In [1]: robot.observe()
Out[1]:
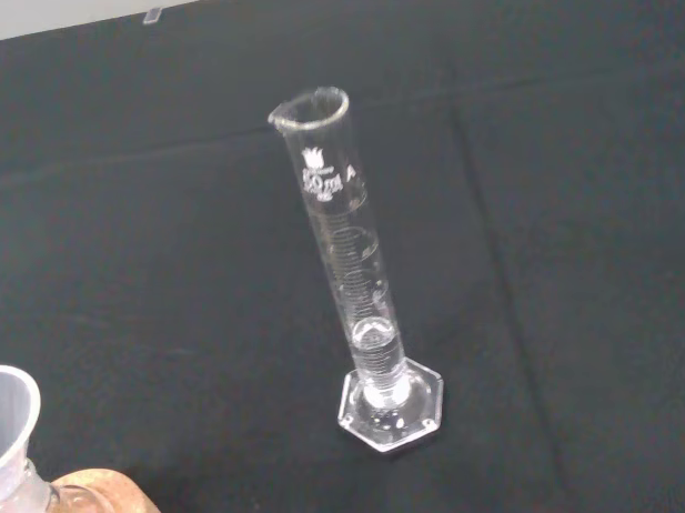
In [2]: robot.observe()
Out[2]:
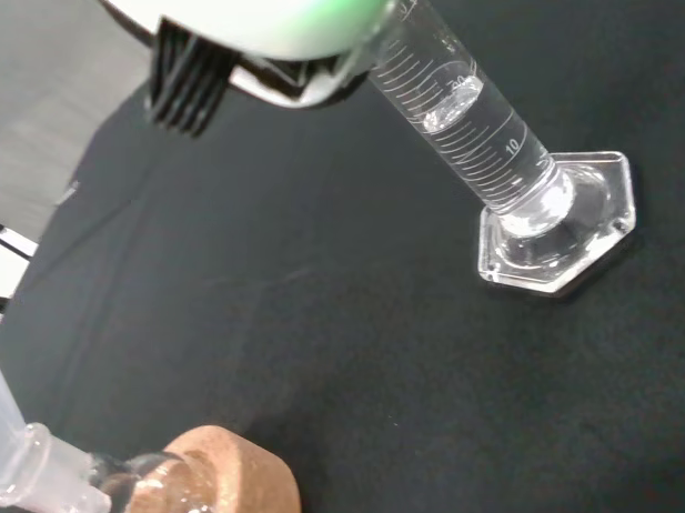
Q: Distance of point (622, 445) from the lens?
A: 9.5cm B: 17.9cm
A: B
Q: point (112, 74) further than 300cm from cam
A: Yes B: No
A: B
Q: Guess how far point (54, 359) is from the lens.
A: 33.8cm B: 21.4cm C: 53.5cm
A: C
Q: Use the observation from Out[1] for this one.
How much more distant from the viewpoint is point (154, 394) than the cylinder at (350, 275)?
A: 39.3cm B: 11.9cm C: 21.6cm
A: B
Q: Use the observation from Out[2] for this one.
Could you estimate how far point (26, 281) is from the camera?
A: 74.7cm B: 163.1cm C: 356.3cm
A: A
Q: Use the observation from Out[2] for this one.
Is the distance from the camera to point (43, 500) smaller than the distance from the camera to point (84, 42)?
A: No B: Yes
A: B
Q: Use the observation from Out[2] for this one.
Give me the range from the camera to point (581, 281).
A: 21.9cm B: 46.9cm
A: A
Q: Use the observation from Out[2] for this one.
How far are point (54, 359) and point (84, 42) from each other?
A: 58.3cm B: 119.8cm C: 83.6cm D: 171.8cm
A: B
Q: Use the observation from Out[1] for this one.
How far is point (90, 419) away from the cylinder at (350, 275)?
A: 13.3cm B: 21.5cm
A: B
